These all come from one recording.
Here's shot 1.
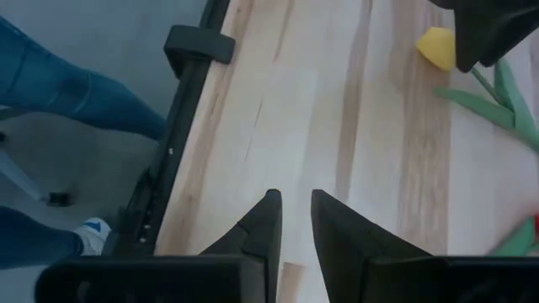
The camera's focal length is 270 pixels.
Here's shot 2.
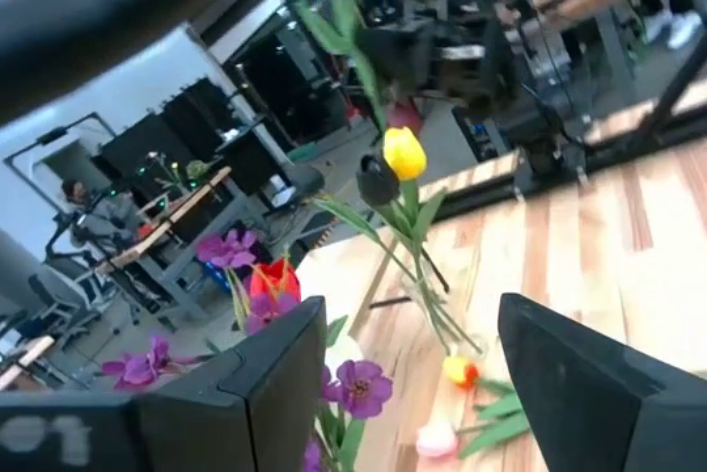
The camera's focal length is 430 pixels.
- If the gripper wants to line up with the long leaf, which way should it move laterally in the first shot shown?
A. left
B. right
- B.
